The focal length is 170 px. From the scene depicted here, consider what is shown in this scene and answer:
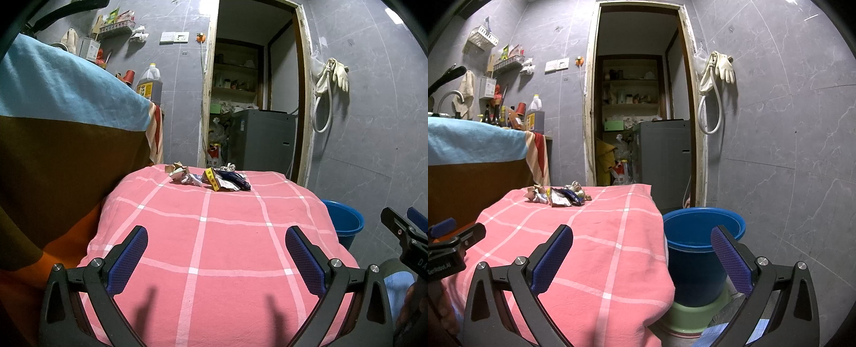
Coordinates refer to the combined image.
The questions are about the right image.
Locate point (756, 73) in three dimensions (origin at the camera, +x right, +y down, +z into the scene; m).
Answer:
(0.560, -0.509, 0.519)

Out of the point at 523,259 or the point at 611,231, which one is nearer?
the point at 523,259

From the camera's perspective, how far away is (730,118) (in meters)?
0.83

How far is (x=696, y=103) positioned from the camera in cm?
97.2

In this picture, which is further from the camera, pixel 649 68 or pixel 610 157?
pixel 649 68

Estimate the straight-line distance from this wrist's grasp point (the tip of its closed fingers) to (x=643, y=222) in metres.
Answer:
0.18

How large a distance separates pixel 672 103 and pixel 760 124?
1584 mm

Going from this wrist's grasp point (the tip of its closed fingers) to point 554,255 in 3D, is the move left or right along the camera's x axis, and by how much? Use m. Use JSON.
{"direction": "left", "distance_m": 0.051}

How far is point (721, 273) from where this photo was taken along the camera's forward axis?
13.90 inches

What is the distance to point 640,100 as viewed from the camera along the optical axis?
83.43 inches

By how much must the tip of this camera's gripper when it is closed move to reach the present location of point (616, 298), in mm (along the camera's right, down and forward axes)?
(-29, 103, 22)

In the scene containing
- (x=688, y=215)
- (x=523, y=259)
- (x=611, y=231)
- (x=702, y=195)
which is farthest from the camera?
(x=702, y=195)

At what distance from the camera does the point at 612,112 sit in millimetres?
2086

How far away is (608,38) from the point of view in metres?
1.52

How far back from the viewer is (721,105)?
2.913 feet

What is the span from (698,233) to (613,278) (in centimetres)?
45.4

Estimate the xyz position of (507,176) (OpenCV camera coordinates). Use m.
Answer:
(-0.482, -0.004, 0.457)

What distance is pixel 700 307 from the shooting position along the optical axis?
0.38 meters

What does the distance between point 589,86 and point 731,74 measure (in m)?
0.83

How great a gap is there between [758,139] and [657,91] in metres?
1.85

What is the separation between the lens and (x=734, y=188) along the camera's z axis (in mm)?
861

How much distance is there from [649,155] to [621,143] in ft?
2.33

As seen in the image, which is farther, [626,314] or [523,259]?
[626,314]

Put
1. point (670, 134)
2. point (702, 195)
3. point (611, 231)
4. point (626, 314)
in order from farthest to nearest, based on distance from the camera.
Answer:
point (670, 134) > point (702, 195) > point (611, 231) > point (626, 314)

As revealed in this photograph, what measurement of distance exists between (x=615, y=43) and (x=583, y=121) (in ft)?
5.48

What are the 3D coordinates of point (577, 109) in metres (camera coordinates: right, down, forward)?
(-0.374, -0.414, 0.874)

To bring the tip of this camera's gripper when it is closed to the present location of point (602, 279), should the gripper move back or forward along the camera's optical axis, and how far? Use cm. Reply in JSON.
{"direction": "forward", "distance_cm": 4.7}
